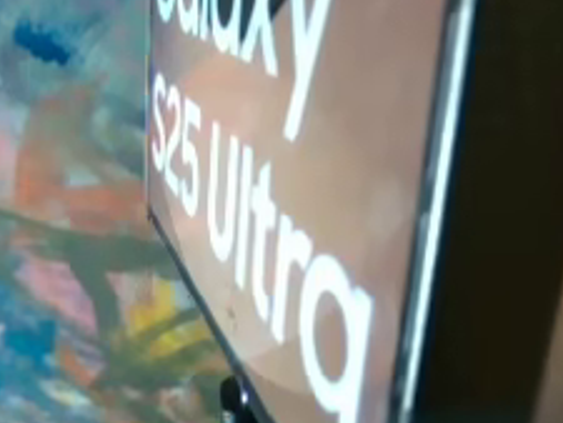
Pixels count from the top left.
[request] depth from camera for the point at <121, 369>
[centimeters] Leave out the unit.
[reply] 135.4
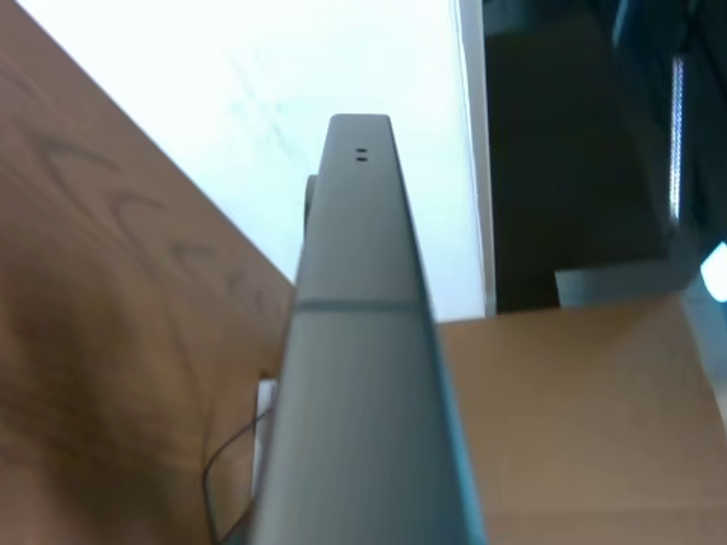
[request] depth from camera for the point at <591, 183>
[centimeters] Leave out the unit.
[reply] 80.0
